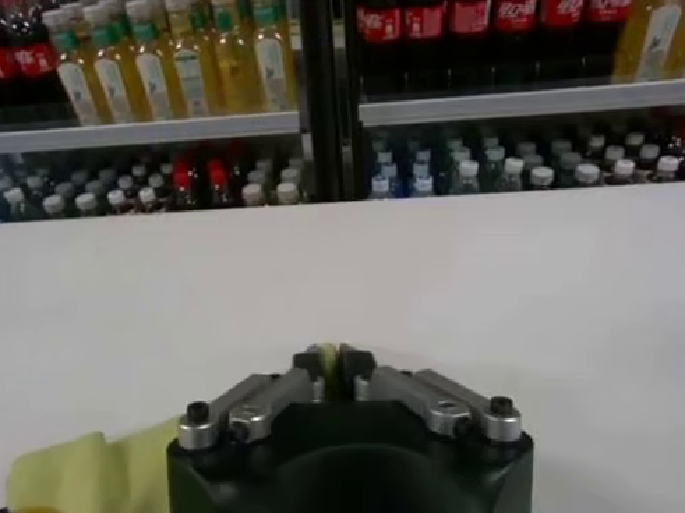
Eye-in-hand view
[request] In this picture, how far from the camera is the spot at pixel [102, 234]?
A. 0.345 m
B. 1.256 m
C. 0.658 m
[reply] A
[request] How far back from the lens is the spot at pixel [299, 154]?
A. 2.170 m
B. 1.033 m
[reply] B
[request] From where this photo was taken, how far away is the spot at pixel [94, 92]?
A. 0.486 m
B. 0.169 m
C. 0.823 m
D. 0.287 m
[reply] C
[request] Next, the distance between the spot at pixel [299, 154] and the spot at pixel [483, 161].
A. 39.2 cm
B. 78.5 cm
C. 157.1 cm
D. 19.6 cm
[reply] A
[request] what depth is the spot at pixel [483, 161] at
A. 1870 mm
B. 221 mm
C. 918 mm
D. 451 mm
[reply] C
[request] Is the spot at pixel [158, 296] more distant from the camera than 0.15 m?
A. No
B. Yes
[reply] B
